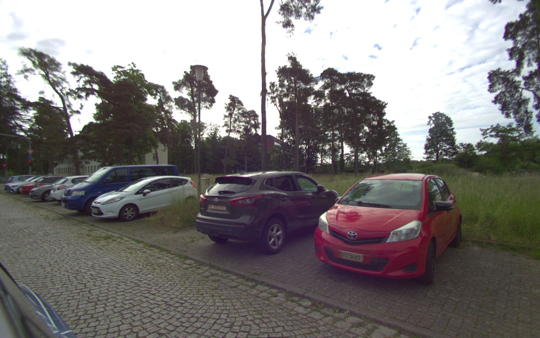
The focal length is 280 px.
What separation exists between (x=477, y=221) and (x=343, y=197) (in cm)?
398

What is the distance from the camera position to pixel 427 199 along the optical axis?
4162 mm

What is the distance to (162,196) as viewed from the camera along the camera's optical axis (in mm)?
10514

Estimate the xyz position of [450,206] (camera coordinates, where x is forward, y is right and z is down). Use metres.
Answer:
(4.26, 2.81, 0.57)

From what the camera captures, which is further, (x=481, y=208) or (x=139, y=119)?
(x=139, y=119)

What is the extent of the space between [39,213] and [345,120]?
50.8 meters

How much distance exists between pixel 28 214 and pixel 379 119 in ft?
161

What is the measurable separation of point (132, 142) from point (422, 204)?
51.6m

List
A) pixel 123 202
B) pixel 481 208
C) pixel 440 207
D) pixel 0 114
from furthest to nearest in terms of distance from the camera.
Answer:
pixel 0 114
pixel 123 202
pixel 481 208
pixel 440 207

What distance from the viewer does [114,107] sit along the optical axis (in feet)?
117

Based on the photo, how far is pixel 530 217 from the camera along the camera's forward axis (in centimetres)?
602

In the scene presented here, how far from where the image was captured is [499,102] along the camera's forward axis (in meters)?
37.4

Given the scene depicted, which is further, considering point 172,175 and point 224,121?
point 224,121

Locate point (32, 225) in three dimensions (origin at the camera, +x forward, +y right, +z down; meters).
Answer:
(8.43, -7.01, 1.68)

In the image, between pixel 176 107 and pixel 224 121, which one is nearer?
pixel 176 107

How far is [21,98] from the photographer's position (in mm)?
58491

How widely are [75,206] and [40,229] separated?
307 centimetres

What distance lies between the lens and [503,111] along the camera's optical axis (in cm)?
3666

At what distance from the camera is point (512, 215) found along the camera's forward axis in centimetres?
638

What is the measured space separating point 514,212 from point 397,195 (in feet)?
9.73

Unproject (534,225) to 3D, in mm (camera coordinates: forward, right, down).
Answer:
(5796, 5554, 1151)

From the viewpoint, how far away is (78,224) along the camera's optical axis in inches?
349

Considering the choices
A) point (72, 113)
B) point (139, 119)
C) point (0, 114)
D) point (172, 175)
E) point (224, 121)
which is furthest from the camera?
point (224, 121)
